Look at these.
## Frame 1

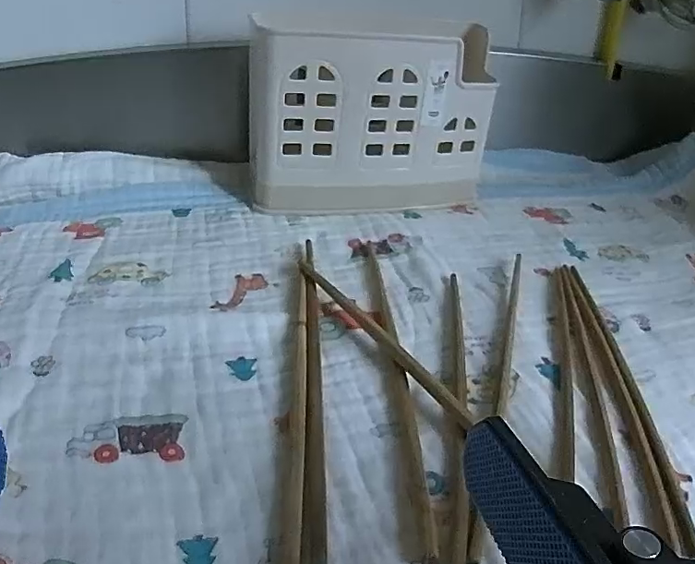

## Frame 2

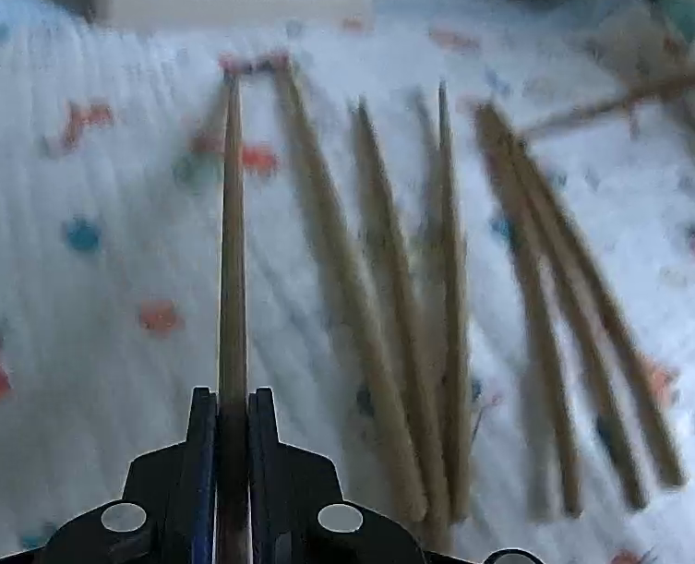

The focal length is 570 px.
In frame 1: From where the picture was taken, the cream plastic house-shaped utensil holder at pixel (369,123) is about 15.8 inches away.
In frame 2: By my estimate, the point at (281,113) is 10.2 inches from the camera.
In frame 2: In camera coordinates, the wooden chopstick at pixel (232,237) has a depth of 6.6 inches.
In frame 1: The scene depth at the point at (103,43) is 16.3 inches.
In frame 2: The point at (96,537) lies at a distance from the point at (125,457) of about 3.2 inches.
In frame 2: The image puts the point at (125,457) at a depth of 5.5 inches.
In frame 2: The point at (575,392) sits 7.9 inches from the camera.
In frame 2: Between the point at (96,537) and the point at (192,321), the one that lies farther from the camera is the point at (192,321).
